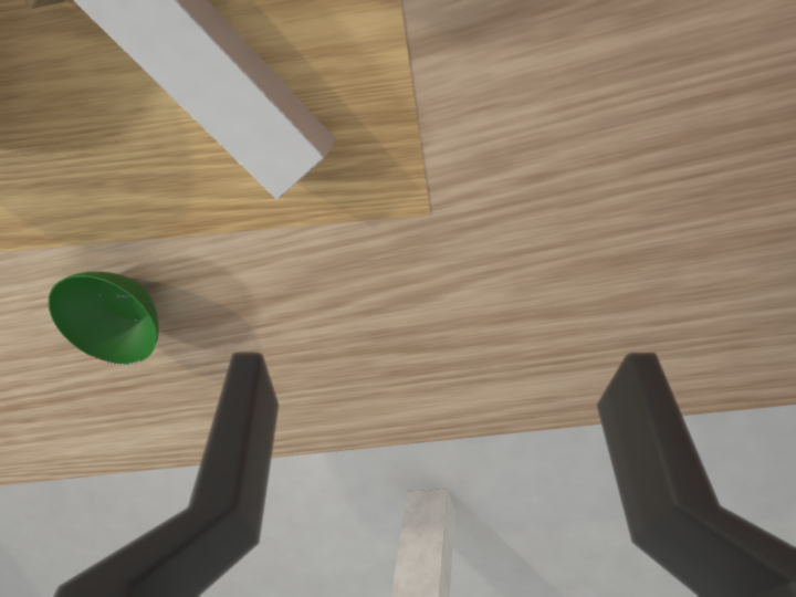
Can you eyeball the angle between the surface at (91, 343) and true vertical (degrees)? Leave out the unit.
23
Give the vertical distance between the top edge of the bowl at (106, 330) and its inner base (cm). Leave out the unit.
3
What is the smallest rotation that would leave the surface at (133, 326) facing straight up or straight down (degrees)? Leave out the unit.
49
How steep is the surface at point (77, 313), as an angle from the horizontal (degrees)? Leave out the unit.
58
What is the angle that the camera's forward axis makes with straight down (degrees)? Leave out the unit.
35
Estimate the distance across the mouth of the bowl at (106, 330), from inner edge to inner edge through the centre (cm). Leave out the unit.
9
